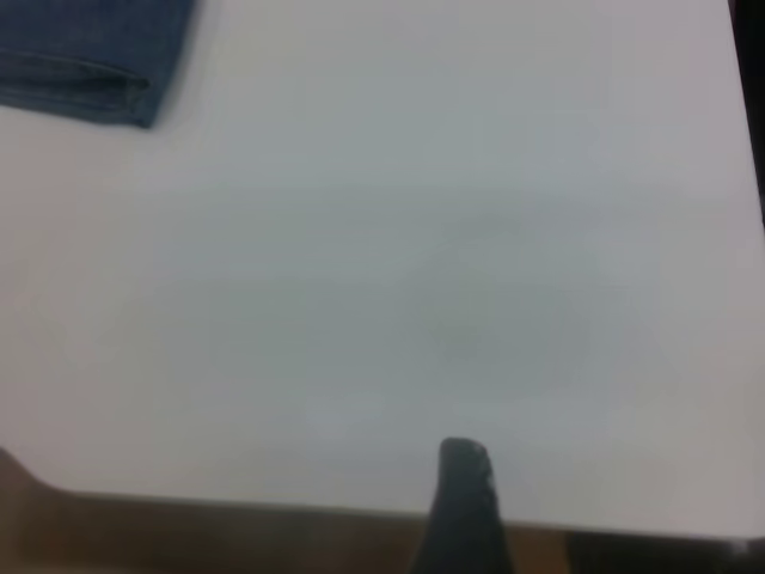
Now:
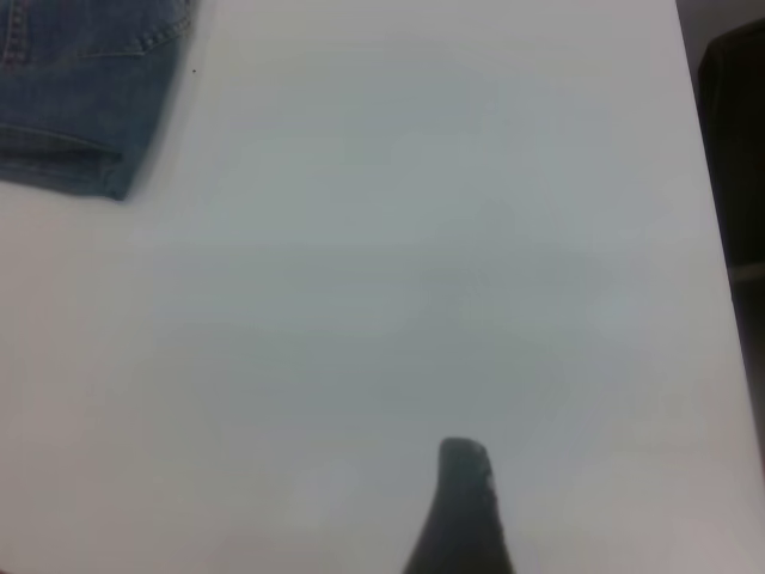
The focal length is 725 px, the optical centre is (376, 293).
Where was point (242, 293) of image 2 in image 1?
[267, 224]
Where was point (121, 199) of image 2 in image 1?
[147, 127]
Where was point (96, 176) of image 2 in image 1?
[121, 104]
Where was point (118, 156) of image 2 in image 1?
[144, 83]
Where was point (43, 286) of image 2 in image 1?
[72, 213]
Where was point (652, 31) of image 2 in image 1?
out of view
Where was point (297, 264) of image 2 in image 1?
[322, 196]
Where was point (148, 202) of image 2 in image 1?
[174, 132]
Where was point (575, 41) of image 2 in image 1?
out of view
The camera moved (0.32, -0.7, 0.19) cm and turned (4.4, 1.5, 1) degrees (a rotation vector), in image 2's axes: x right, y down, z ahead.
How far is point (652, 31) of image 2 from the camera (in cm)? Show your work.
Match in image 1: out of view, so can't triangulate
Estimated depth ≈ 56.8 cm
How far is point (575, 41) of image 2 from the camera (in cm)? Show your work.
Match in image 1: out of view, so can't triangulate
Estimated depth ≈ 56.5 cm
